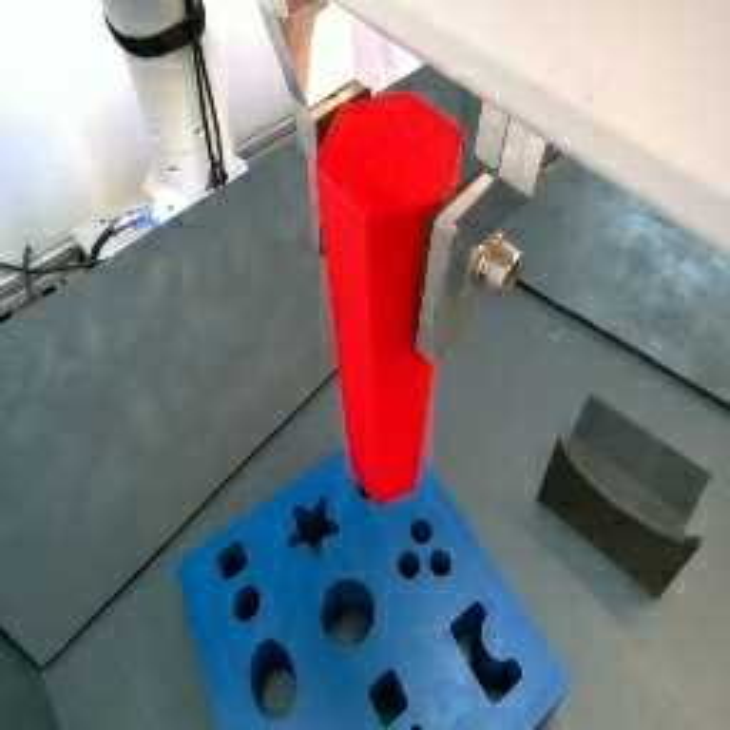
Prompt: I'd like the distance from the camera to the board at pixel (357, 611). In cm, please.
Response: 40 cm.

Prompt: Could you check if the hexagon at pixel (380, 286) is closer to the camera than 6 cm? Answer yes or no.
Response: No.

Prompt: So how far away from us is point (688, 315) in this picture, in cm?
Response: 53 cm.

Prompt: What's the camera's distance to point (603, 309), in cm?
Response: 58 cm.

